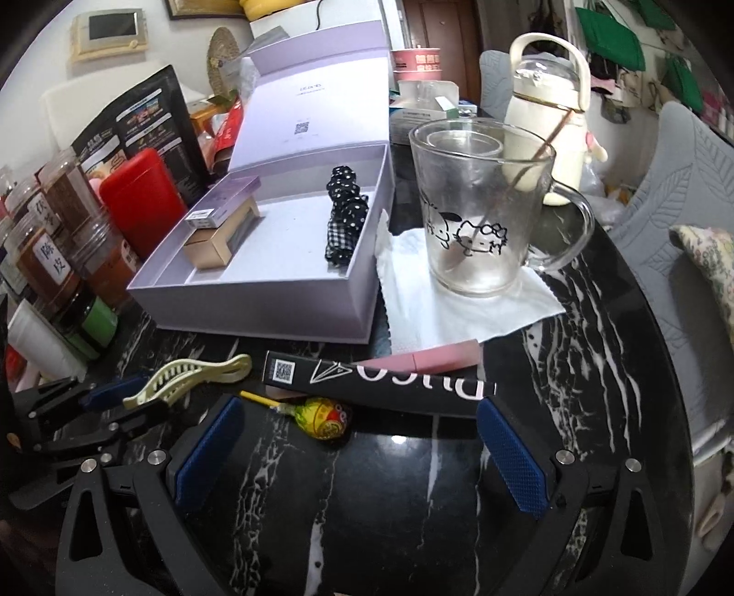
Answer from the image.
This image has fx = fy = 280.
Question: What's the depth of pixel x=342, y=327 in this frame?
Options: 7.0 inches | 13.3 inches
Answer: 7.0 inches

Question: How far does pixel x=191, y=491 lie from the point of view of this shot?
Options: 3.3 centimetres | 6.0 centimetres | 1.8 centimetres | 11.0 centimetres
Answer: 6.0 centimetres

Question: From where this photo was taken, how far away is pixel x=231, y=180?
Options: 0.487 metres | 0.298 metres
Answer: 0.298 metres

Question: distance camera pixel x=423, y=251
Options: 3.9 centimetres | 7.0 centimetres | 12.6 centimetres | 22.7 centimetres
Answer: 22.7 centimetres

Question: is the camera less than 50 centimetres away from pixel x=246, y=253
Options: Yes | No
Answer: Yes

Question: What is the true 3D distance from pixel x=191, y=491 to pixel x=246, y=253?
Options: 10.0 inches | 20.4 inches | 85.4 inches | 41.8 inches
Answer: 10.0 inches

